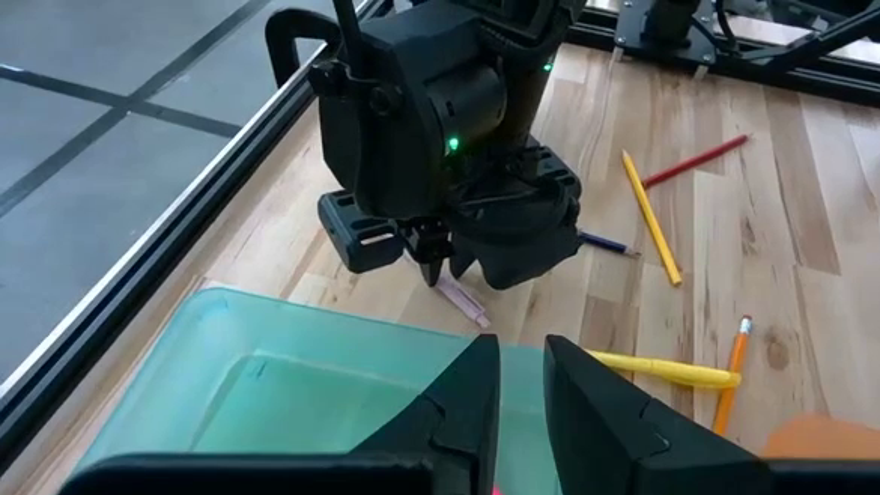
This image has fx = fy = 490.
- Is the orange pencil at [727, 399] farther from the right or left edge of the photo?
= left
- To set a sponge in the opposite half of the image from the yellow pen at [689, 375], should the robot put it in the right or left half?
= left
